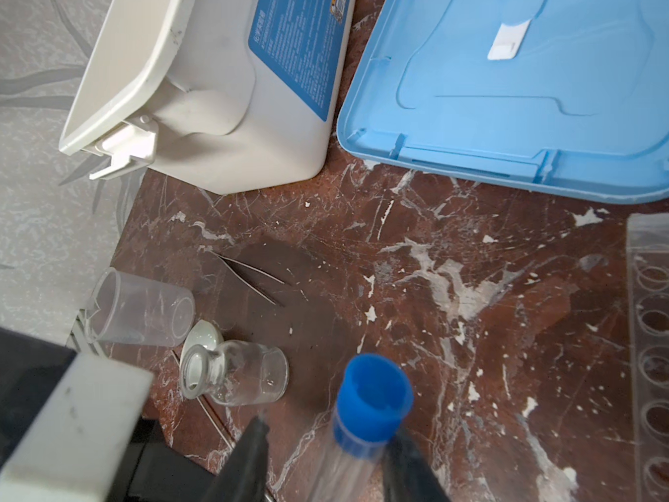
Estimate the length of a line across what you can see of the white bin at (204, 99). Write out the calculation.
True size ~ 26.7 cm
Opposite edges: (96, 43), (340, 72)
Size in the image = sqrt((340 - 96)**2 + (72 - 43)**2) = 246 px
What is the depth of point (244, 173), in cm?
33.7
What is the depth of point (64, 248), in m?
0.658
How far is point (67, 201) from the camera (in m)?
0.649
